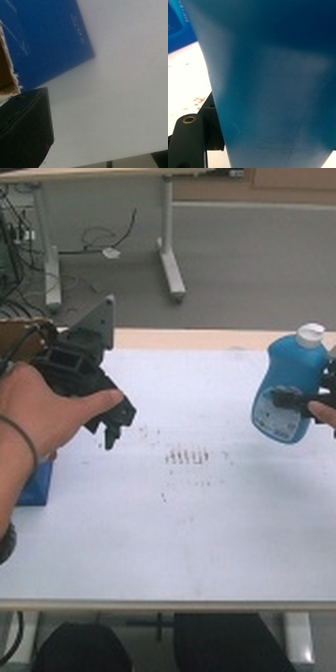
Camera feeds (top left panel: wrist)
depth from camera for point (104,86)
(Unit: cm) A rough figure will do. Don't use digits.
thirty-one centimetres
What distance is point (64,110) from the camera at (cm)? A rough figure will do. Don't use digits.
thirty-four centimetres
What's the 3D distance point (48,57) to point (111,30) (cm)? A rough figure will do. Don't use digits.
twelve centimetres
